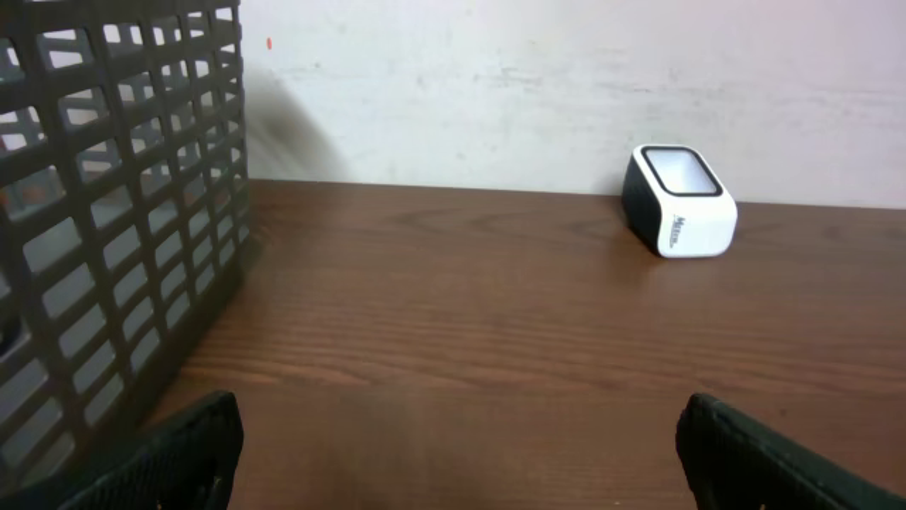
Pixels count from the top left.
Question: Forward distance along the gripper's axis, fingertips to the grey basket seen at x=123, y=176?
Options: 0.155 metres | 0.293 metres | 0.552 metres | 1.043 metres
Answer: 0.155 metres

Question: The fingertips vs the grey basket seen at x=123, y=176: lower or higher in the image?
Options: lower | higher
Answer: lower

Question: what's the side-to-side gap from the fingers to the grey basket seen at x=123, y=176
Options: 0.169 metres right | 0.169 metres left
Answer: 0.169 metres left

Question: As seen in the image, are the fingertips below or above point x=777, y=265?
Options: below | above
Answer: below

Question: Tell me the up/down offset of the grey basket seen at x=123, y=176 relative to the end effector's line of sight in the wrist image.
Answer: 0.007 metres up.

